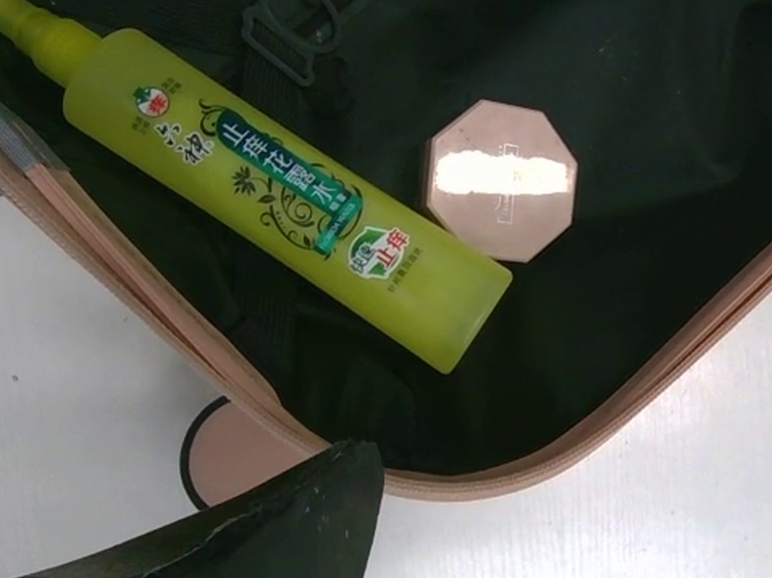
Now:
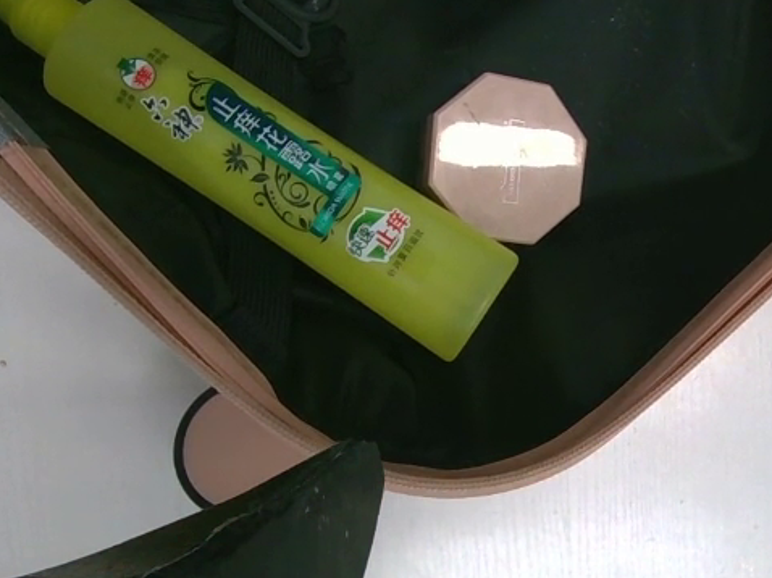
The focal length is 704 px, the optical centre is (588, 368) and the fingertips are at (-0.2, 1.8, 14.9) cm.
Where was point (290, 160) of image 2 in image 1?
[295, 182]
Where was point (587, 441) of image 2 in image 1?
[580, 445]
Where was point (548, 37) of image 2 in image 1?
[540, 67]
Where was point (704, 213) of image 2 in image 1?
[691, 233]
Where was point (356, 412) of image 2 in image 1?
[356, 421]
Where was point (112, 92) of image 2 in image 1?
[128, 119]
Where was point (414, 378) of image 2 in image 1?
[412, 391]
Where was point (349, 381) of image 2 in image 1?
[350, 393]
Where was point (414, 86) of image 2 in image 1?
[412, 112]
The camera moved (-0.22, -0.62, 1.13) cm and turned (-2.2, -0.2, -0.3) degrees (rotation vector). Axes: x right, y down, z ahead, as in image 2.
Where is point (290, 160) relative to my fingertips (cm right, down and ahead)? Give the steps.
Match in image 1: (295, 182)
Lens distortion: small
With the camera's turn undone = (295, 182) rotated by (2.2, 0.2, 0.3) degrees = (296, 152)
Disparity in y = 152 - 160 = -8 px, too small to triangulate
Depth by eye: about 24.6 cm
Right of the camera = (x - centre x) * depth / focal length = (290 - 588) * 24.6 / 704 = -10.4 cm
Down from the camera = (y - centre y) * depth / focal length = (160 - 368) * 24.6 / 704 = -7.3 cm
From the fingertips = (right, down, depth) - fingertips = (-10.4, -7.3, 24.6) - (-0.2, 1.8, 14.9) = (-10.2, -9.1, 9.7) cm
Between the fingers? no
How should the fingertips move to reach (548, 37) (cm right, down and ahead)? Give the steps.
Match in image 1: (540, 67)
Lens distortion: small
With the camera's turn undone = (540, 67) rotated by (2.2, 0.2, 0.3) degrees = (543, 34)
Disparity in x = 543 - 548 = -5 px, too small to triangulate
Depth by eye: about 30.9 cm
Right of the camera = (x - centre x) * depth / focal length = (548 - 588) * 30.9 / 704 = -1.8 cm
Down from the camera = (y - centre y) * depth / focal length = (37 - 368) * 30.9 / 704 = -14.5 cm
From the fingertips = (right, down, depth) - fingertips = (-1.8, -14.5, 30.9) - (-0.2, 1.8, 14.9) = (-1.6, -16.3, 16.0) cm
Between the fingers? no
